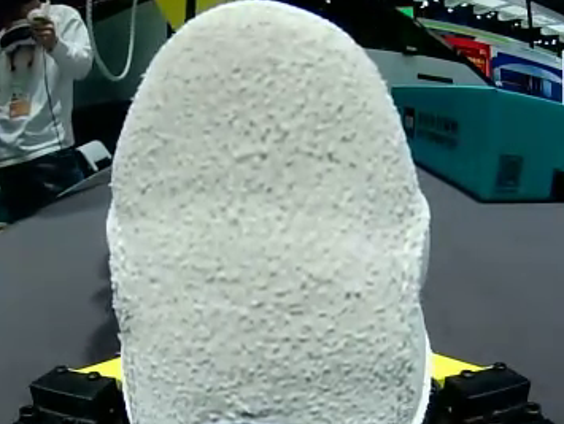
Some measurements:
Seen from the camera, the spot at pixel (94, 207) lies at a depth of 404 mm.
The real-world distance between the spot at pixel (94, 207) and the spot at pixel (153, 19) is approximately 2573 mm.
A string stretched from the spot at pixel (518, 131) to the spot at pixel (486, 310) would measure 276 mm.
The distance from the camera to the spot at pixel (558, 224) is 288 mm.
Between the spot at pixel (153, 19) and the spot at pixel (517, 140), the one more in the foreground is the spot at pixel (517, 140).
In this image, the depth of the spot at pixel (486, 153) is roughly 349 mm.
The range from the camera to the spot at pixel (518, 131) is 328 mm.
